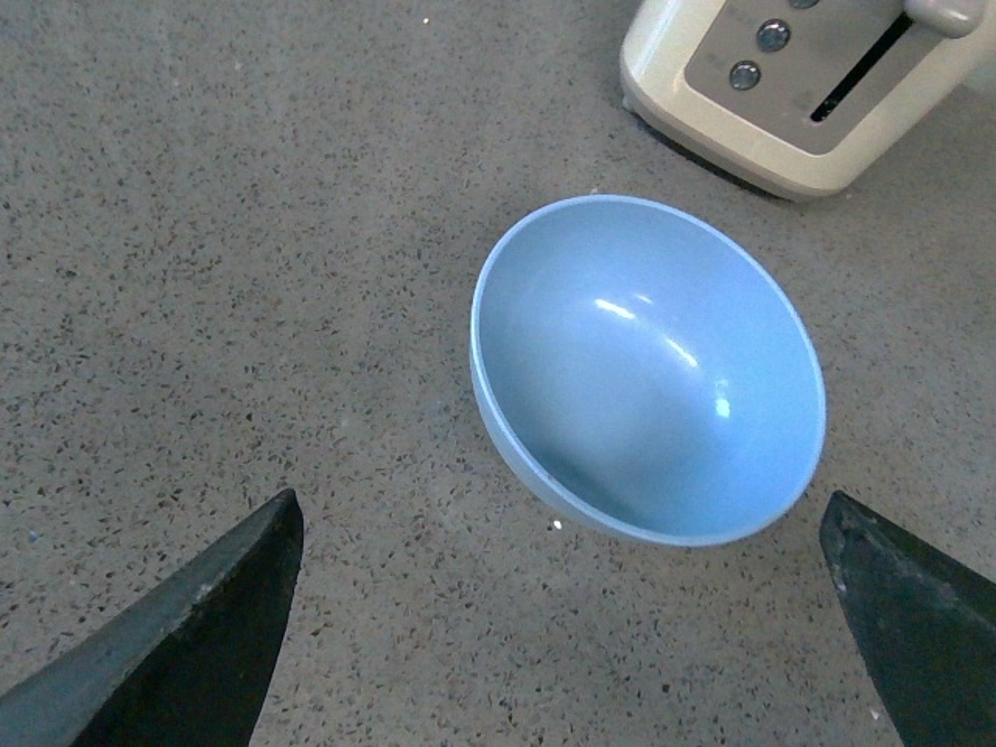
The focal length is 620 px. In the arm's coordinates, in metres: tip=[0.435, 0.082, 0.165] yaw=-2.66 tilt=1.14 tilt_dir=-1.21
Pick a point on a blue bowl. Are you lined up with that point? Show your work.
Blue bowl: pixel (648, 382)
Going straight down, the gripper lands at: (419, 655)
Gap right in the picture ~ 0.088 m
Gap up in the picture ~ 0.112 m
Picture right, in the arm's axes = (cos(yaw), sin(yaw)) = (cos(-2.66), sin(-2.66)) = (-0.886, -0.463)
Picture up, in the arm's axes = (-sin(yaw), cos(yaw)) = (0.463, -0.886)
Move = gap right * picture right + gap up * picture up = 0.088 * (-0.886, -0.463) + 0.112 * (0.463, -0.886) = (-0.026, -0.140) m
Target = tip + move = (0.435, 0.082) + (-0.026, -0.140) = (0.409, -0.058) m
Length of the move = sqrt((-0.026)**2 + (-0.140)**2) = 0.142 m
Lined up (within 0.02 m)? 0.142 >= 0.02, so no
